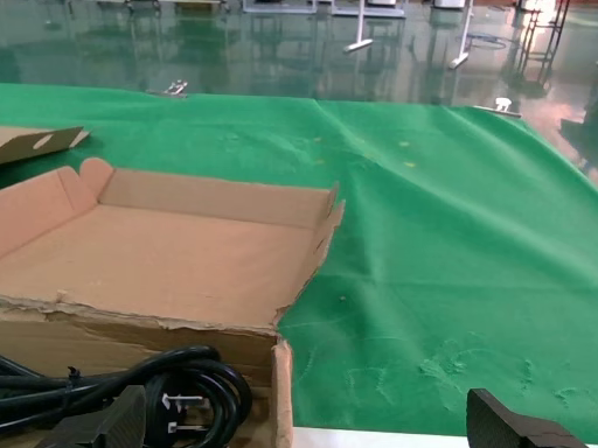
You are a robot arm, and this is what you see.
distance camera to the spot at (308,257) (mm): 339
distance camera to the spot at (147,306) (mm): 285
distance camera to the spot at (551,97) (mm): 2338
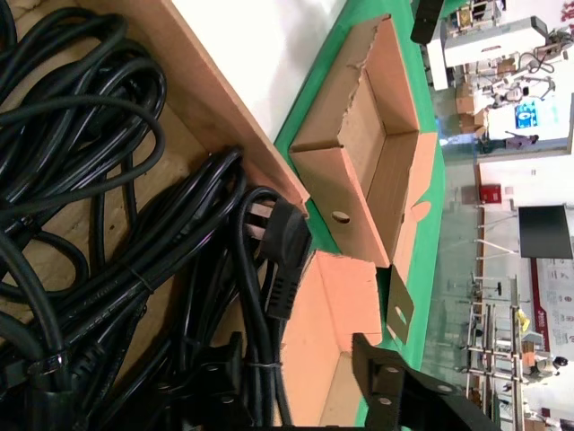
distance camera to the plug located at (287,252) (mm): 181
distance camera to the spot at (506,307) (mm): 3613
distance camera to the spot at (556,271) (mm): 3979
